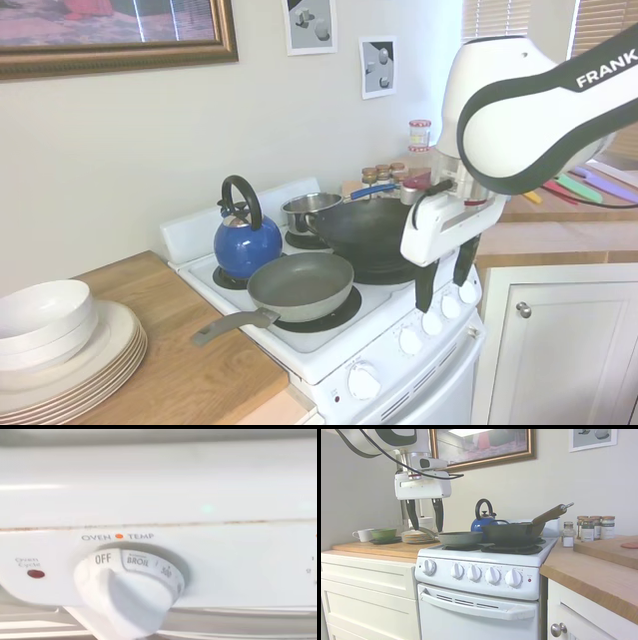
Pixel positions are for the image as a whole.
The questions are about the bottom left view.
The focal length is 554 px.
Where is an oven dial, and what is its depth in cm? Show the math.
Location: (127, 589)
Endpoints: (102, 614), (155, 554)
Size in pixels = sqrt((155 - 102)**2 + (614 - 554)**2) = 80 px
Physical size ~ 4.4 cm
Distance = focal length * physical size / size in pixels = 554 * 4.4 / 80 = 30.5 cm
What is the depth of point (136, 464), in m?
0.256
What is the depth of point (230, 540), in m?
0.291
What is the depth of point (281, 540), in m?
0.291
